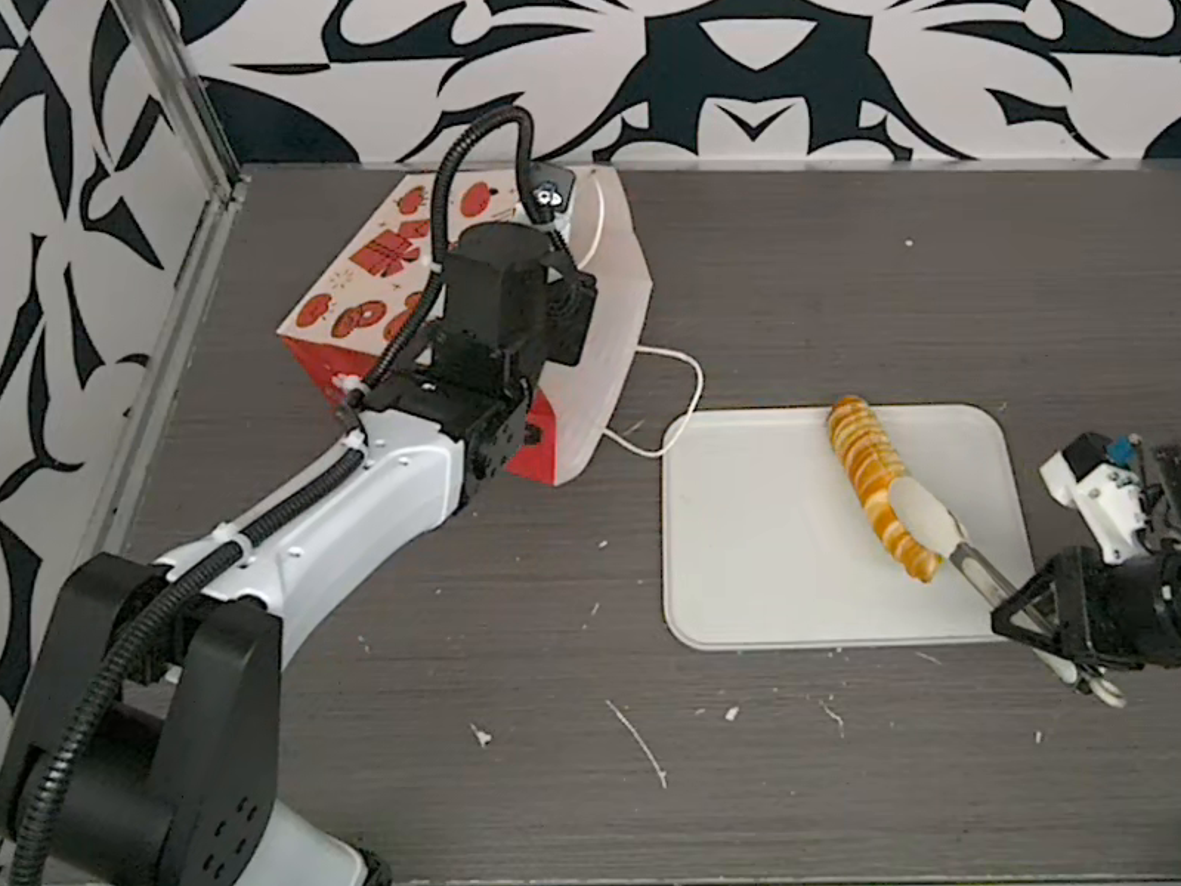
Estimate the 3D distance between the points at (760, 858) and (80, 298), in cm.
75.4
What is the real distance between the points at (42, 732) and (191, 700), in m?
0.068
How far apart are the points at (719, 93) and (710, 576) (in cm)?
52.2
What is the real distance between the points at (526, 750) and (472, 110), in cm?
65.0
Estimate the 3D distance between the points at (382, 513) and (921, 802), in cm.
48.3
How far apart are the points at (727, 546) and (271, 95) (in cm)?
70.4
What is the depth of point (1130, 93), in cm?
120.4
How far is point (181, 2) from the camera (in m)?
1.124
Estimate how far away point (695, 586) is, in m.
0.924
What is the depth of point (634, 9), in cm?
112.5
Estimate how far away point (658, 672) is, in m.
0.888
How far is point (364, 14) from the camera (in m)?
1.120
